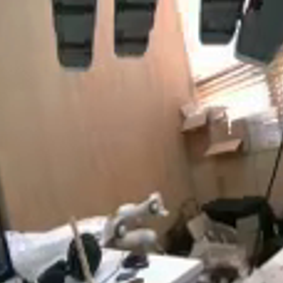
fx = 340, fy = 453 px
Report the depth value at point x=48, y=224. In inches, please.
~96.7 inches.

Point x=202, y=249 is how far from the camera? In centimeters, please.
~248.3 centimeters.

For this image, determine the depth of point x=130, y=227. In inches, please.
~111.8 inches.

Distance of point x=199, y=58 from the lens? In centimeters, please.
~365.7 centimeters.

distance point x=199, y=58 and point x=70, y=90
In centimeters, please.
~153.5 centimeters.

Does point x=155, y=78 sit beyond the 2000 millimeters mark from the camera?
Yes.

